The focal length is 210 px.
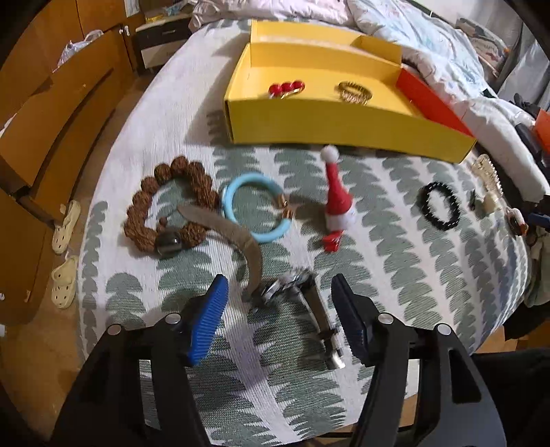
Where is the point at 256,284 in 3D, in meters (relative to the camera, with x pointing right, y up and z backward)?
(-0.014, -0.043, -0.148)

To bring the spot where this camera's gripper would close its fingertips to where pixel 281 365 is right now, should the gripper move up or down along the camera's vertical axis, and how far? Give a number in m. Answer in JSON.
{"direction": "down", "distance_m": 0.062}

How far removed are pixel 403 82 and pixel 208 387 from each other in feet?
1.838

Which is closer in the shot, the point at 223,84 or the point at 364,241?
the point at 364,241

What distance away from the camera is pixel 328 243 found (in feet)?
0.568

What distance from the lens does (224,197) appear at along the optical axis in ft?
0.554

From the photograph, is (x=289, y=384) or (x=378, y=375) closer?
(x=378, y=375)

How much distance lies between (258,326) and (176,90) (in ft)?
1.175

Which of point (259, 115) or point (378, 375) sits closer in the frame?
point (378, 375)

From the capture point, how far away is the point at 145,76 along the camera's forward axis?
3.525 ft

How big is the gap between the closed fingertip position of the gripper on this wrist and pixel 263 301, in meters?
0.018

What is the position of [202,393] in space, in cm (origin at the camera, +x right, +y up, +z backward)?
(-5.2, -11.9, -10.7)

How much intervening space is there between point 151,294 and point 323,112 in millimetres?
220

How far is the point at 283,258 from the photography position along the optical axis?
169mm

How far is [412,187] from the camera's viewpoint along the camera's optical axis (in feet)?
0.695

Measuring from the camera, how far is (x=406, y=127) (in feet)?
0.609

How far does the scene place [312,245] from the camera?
0.177 metres

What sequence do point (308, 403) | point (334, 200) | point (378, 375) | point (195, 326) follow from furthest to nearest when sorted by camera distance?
point (334, 200) > point (308, 403) > point (195, 326) > point (378, 375)

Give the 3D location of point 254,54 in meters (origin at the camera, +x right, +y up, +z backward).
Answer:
(-0.042, 0.321, -0.305)

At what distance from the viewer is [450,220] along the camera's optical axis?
0.646 feet

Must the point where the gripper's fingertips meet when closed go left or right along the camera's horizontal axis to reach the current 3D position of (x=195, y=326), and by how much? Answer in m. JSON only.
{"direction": "left", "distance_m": 0.031}

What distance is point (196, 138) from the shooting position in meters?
0.216

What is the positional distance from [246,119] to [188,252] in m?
0.132

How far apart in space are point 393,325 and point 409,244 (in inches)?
5.84

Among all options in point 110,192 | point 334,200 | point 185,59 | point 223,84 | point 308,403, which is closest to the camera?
point 308,403

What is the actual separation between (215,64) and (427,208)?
41.9 cm

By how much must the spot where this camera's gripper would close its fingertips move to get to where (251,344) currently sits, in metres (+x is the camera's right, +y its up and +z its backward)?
(-0.017, -0.048, 0.002)
